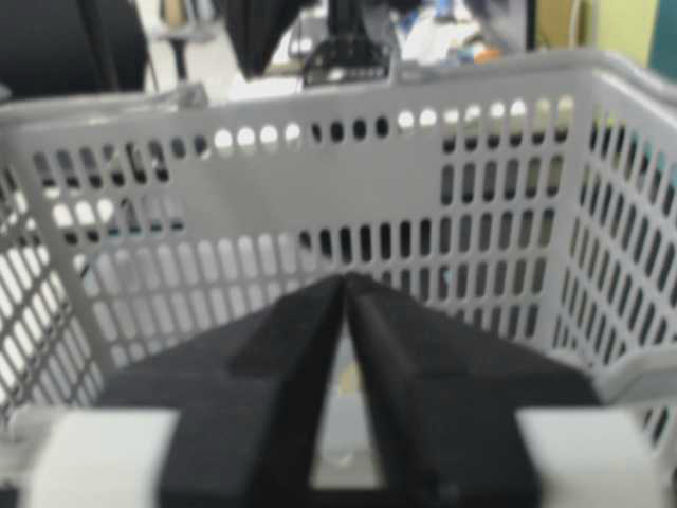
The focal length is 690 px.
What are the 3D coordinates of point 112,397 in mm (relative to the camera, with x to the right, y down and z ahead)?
(-26, 16, 81)

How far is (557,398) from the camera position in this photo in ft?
0.258

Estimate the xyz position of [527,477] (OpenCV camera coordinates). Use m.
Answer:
(0.019, 0.021, 0.068)

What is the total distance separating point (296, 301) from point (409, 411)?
1.87 inches

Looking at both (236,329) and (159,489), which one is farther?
(236,329)

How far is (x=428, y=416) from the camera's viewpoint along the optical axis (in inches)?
3.04

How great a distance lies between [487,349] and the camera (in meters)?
0.094

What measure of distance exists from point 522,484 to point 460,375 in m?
0.020

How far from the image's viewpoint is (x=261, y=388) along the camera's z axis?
8.2cm

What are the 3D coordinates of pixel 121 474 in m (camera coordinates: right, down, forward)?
(-0.021, 0.021, 0.067)

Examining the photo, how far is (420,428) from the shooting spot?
0.252 ft

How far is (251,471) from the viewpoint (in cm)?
7.0

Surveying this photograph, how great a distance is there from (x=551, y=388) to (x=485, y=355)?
0.013 m

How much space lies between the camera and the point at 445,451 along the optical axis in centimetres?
7.5

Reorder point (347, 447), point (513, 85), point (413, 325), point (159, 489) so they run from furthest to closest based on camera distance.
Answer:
point (513, 85) > point (347, 447) > point (413, 325) > point (159, 489)

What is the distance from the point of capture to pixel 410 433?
0.081 meters

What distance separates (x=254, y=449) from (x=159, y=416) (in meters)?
0.012

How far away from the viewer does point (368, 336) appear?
4.75 inches

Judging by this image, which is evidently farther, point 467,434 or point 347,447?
point 347,447

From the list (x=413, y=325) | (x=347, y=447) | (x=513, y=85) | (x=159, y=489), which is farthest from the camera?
(x=513, y=85)

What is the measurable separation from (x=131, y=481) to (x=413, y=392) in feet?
0.107

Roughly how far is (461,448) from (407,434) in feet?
0.035

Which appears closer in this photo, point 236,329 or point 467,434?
point 467,434
